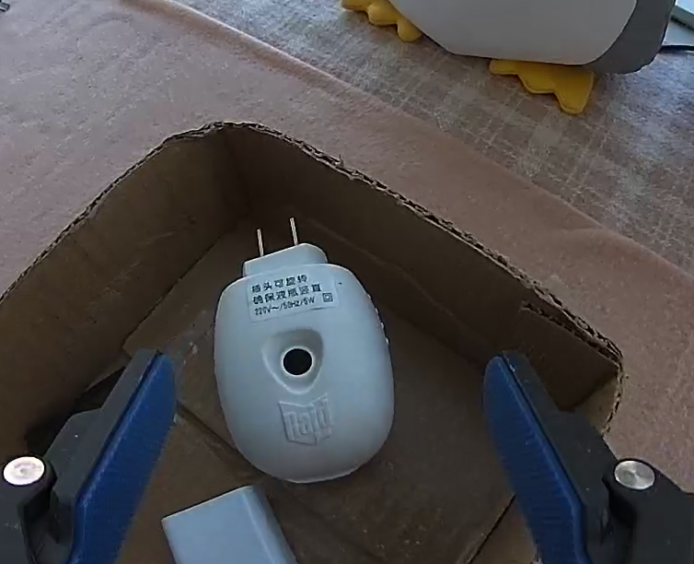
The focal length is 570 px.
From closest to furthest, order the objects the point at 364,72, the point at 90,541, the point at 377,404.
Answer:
the point at 90,541 → the point at 377,404 → the point at 364,72

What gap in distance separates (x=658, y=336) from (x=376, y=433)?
0.423ft

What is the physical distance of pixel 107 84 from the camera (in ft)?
0.97

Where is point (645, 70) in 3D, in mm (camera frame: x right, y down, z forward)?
(172, -115, 276)

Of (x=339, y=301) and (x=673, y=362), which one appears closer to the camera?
(x=339, y=301)

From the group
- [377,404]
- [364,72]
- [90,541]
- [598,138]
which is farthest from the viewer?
[364,72]

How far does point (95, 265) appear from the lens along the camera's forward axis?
0.624 ft

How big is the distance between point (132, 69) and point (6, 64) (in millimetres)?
112

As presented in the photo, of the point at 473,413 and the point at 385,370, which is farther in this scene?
the point at 473,413

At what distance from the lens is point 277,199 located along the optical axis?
219 mm

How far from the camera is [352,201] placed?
0.18m

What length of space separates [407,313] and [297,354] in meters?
0.07

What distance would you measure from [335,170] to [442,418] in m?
0.09

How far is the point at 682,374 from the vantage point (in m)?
0.20

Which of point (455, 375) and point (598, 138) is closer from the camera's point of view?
point (455, 375)

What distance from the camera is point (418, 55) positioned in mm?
290

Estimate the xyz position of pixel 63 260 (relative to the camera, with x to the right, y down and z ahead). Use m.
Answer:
(-0.097, -0.005, 0.178)

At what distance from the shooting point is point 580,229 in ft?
0.77

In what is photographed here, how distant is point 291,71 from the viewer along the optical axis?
0.29 metres

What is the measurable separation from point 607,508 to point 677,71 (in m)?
0.30

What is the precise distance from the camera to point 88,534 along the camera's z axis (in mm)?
70

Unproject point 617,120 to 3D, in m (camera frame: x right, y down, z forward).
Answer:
(0.140, -0.079, 0.261)

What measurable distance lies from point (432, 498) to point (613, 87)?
0.749 feet
